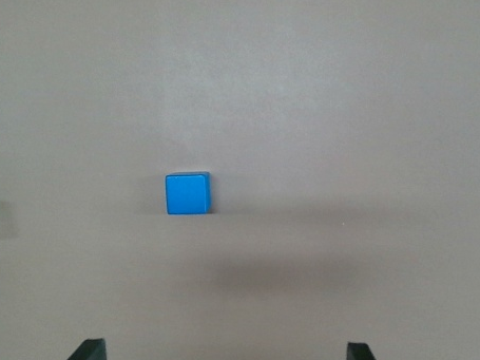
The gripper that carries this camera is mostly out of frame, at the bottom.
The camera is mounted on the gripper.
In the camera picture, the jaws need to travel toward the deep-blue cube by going up.
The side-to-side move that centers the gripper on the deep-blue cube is 70 millimetres left.
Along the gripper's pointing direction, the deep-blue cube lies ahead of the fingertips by 352 millimetres.
